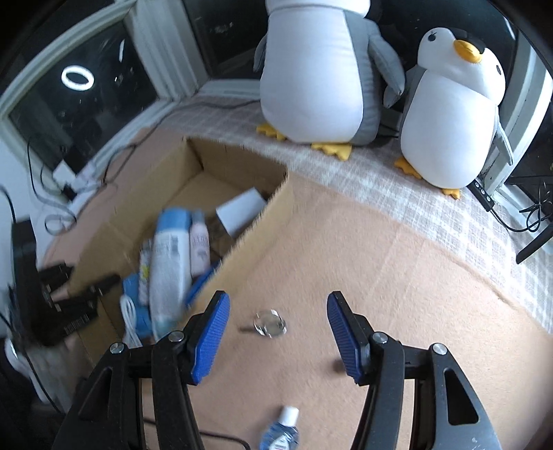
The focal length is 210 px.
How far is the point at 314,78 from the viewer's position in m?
0.183

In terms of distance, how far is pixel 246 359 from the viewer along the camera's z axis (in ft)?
0.560

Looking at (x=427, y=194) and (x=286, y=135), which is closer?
(x=427, y=194)

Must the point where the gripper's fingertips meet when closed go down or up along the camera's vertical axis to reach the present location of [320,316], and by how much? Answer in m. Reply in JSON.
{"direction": "down", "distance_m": 0.032}

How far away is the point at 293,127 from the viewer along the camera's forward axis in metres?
0.252

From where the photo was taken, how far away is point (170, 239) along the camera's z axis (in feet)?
0.647

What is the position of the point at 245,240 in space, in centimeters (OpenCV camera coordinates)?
(-2.3, 0.0, 15.2)

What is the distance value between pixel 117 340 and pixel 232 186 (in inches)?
9.54

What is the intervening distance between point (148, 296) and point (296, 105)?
0.887ft

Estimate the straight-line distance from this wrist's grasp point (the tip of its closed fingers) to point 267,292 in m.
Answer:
0.070

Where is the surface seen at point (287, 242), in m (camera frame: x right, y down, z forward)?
(0.009, 0.002, 0.217)

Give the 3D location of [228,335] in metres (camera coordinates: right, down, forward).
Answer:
(-0.046, 0.089, 0.183)

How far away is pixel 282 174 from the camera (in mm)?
187

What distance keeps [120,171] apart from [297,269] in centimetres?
41.6

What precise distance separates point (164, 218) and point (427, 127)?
0.309 meters

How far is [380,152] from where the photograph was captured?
26.2 cm

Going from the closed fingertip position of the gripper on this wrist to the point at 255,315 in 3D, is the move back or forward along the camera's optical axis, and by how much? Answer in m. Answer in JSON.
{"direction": "forward", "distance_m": 0.059}

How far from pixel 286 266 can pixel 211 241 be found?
8.5cm

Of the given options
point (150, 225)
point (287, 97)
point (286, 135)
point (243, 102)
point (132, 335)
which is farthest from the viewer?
point (243, 102)

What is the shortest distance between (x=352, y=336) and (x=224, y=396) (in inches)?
6.16

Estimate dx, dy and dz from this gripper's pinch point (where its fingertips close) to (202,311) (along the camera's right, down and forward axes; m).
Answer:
(-0.057, 0.016, 0.016)

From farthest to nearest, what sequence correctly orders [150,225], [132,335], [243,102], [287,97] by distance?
[243,102]
[150,225]
[287,97]
[132,335]

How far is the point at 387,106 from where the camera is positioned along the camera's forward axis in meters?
0.197

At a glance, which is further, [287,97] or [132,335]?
[287,97]

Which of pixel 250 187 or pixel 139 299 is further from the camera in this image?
pixel 250 187

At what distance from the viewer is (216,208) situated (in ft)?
0.797

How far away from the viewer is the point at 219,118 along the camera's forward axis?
1.180 ft
